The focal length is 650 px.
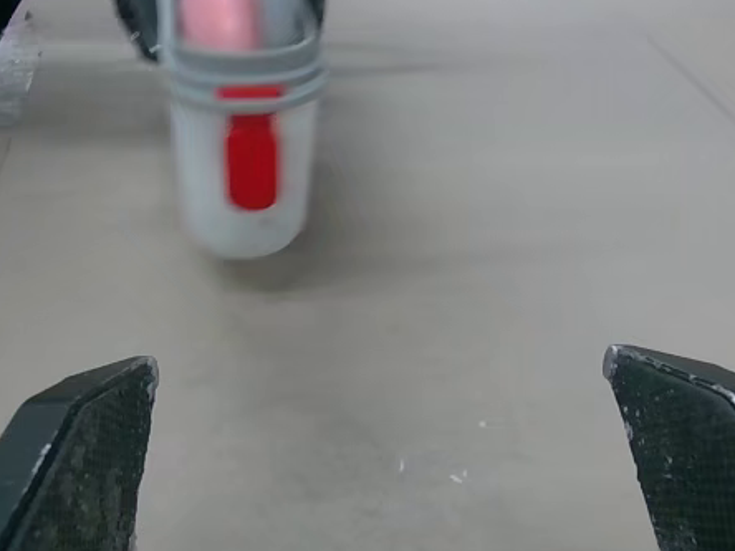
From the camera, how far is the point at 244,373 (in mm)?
197

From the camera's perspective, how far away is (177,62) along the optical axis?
0.17 meters

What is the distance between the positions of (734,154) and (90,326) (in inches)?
11.44

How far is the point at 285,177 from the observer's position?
0.19m

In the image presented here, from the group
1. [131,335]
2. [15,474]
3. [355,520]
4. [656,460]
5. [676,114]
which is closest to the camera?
[15,474]

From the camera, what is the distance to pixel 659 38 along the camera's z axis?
40.9 cm

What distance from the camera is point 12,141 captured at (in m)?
0.29

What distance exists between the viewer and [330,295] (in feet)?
0.73

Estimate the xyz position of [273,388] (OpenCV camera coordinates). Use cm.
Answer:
(-2.8, 3.4, 19.3)

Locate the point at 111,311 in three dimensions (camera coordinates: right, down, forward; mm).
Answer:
(-86, 12, 212)

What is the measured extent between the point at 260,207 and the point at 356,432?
0.07 meters

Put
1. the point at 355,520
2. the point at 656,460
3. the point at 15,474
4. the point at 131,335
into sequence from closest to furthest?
the point at 15,474, the point at 656,460, the point at 355,520, the point at 131,335

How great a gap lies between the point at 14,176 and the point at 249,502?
0.619ft

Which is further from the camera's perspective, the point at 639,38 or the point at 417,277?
the point at 639,38

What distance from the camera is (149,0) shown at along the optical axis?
193mm

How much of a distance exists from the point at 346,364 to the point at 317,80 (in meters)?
0.08

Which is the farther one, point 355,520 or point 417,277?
point 417,277

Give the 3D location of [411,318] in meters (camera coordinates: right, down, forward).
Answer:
(0.014, 0.014, 0.217)

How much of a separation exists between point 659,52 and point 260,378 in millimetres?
327

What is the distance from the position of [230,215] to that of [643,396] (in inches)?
5.23

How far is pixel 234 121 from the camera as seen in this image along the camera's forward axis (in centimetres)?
17.1

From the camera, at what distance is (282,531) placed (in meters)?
0.16

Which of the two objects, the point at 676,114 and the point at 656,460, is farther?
the point at 676,114
